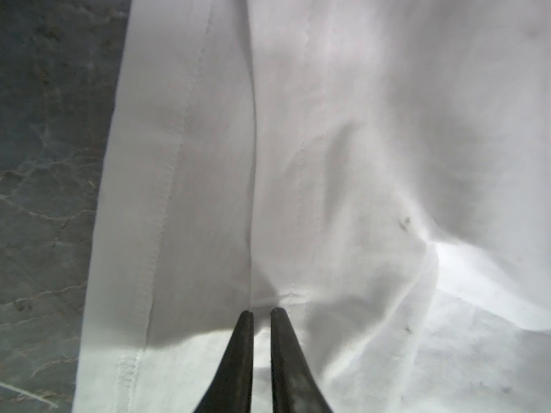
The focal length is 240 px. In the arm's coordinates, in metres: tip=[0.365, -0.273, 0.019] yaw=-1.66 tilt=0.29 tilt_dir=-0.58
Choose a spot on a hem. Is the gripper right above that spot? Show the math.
Hem: at (163, 175)
Spot straight below the gripper: (260, 331)
Offset right in the image ≈ -0.033 m
Offset up in the image ≈ 0.058 m
Image right, in the arm's axes = (cos(yaw), sin(yaw)) = (cos(-1.66), sin(-1.66)) = (-0.089, -0.996)
Image up, in the arm's axes = (-sin(yaw), cos(yaw)) = (0.996, -0.089)
Move = offset right × image right + offset up × image up = -0.033 × (-0.089, -0.996) + 0.058 × (0.996, -0.089) = (0.061, 0.028) m
Target = tip + move = (0.365, -0.273) + (0.061, 0.028) = (0.426, -0.245) m
Length of the move = √(0.061² + 0.028²) = 0.067 m
Lined up (within 0.02 m)? 0.067 ≥ 0.02, so no
